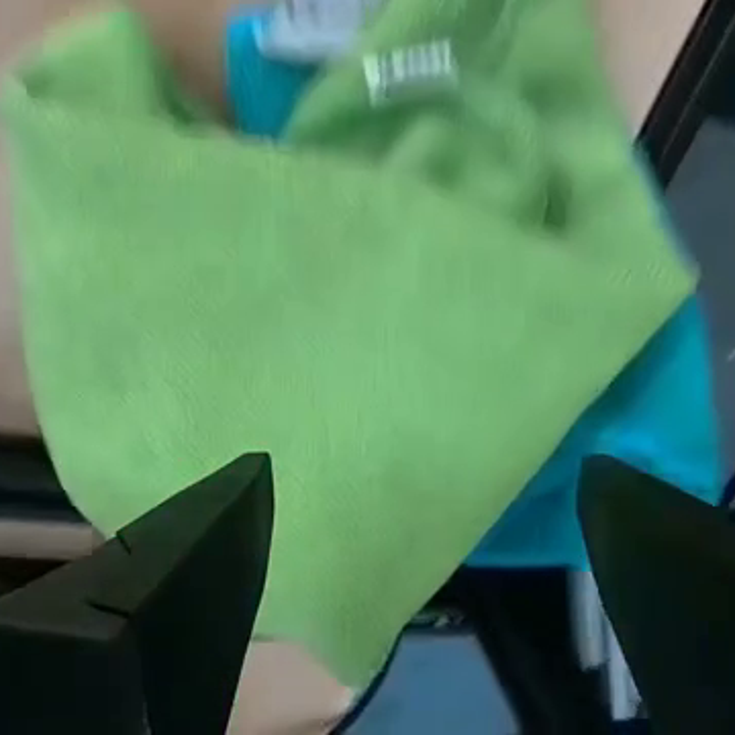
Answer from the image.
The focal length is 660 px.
aligned with the cloth at pixel (648,425) within 2 inches? Answer yes or no.
No.

How far off is the green towel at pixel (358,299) from the hand's fingertips in inches? Digits only.
2.1

How far in front of the tool tip does the cloth at pixel (648,425) sit along the approach axis, ignoring sideways offset in inches? Digits only.
3.2

